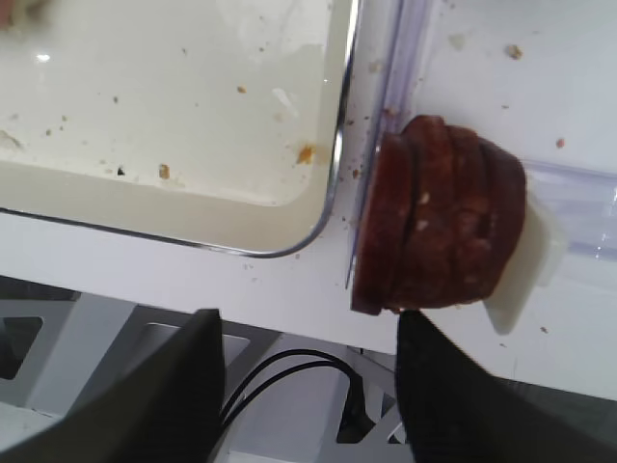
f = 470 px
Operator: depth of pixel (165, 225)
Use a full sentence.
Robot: From the viewpoint of this photo, pixel (165, 225) is 192 millimeters away.
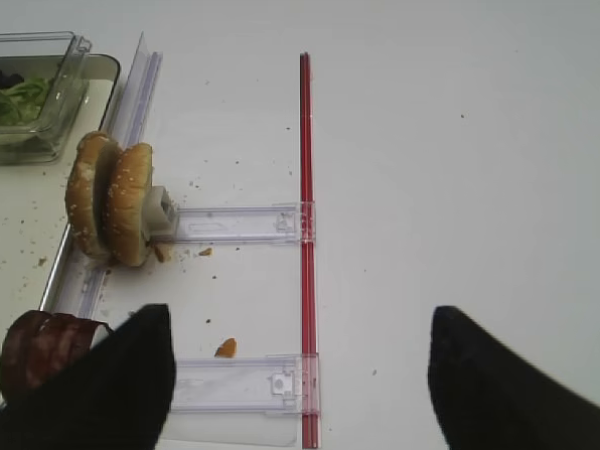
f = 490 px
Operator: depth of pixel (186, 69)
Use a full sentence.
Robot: From the viewpoint of this photo, pixel (186, 69) is 531 millimeters away.
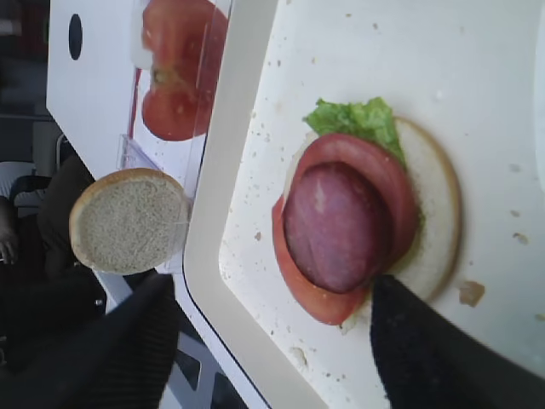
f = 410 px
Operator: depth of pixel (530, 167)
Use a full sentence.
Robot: From the viewpoint of this photo, pixel (530, 167) is 144 millimeters away.
